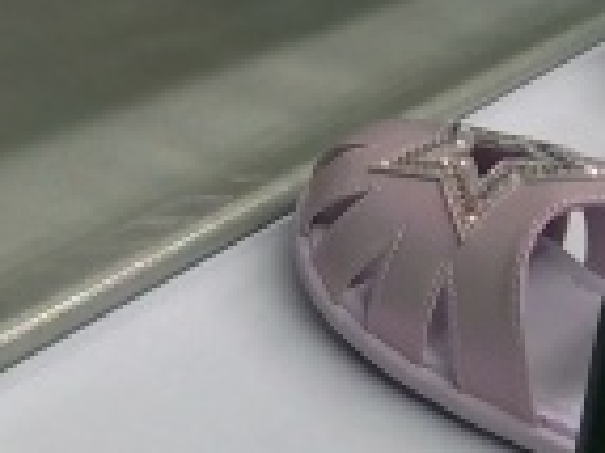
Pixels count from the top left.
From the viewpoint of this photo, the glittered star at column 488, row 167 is 21.7 centimeters away.
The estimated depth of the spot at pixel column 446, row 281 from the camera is 20.6 centimeters.
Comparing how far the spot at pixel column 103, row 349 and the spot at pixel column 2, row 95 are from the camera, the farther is the spot at pixel column 2, row 95.
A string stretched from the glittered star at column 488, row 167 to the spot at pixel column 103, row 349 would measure 9.9 centimeters.
